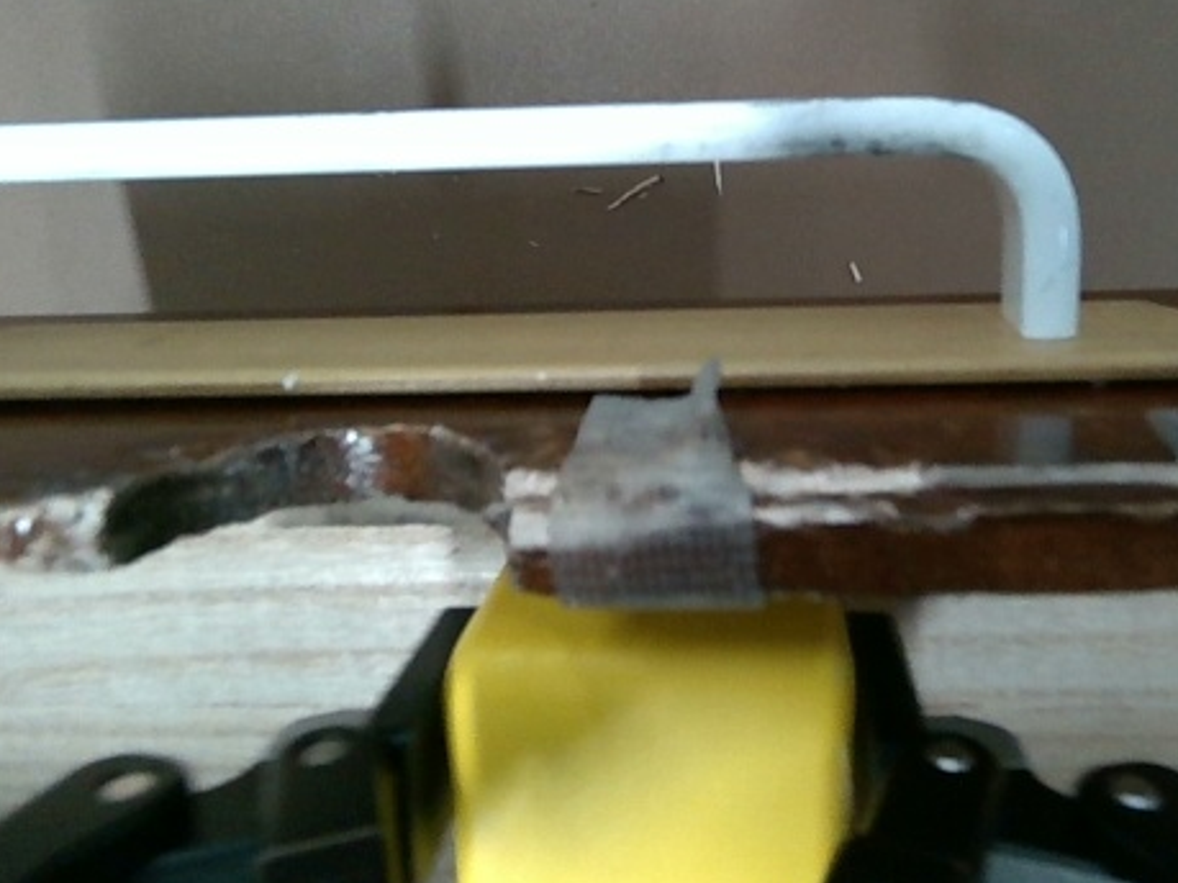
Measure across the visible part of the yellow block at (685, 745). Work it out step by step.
Physical span ≈ 5.2 cm
Edges: (452, 745), (848, 745)
Span in the image = 848 − 452 = 396 px
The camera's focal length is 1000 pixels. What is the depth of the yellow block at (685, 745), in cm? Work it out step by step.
Distance from the camera = focal length × physical span / span in the image = 1000 × 5.2 / 396 = 13.1 cm
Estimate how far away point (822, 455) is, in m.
0.102
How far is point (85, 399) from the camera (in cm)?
12.6
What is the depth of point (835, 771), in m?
0.130
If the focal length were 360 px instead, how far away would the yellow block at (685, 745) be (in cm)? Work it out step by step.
Distance from the camera = focal length × physical span / span in the image = 360 × 5.2 / 396 = 4.7 cm
